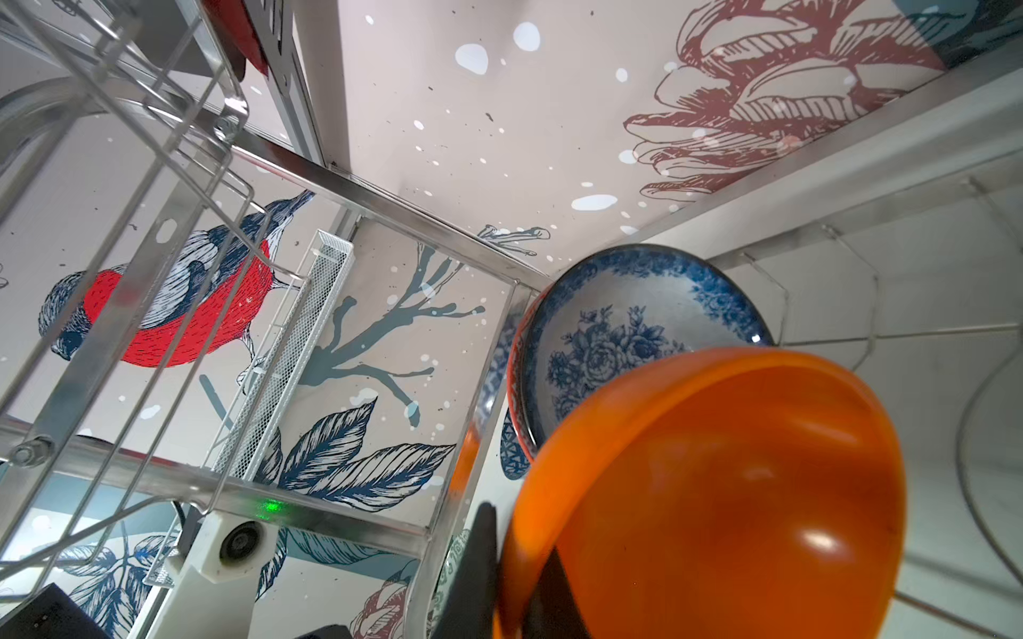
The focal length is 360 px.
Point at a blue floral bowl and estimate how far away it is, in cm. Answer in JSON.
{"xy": [641, 304], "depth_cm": 19.7}
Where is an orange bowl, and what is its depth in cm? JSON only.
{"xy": [772, 513], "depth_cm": 12.0}
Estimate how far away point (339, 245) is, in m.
0.540
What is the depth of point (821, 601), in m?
0.111
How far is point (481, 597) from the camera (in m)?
0.064
